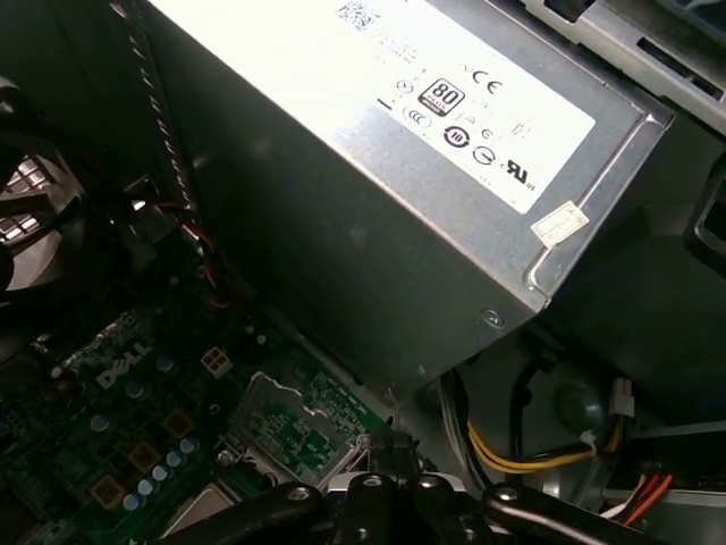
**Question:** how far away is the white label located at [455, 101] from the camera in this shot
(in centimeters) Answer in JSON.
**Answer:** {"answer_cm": 11.8}

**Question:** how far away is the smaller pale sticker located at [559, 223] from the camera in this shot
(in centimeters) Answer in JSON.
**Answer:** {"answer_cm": 10.7}

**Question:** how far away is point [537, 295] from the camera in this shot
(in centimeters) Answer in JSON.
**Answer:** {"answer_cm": 9.9}

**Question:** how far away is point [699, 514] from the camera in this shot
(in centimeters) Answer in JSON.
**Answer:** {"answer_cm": 17.7}

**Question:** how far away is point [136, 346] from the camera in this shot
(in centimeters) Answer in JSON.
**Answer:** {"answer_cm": 21.6}

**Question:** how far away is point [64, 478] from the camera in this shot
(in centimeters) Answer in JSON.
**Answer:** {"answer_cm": 18.9}

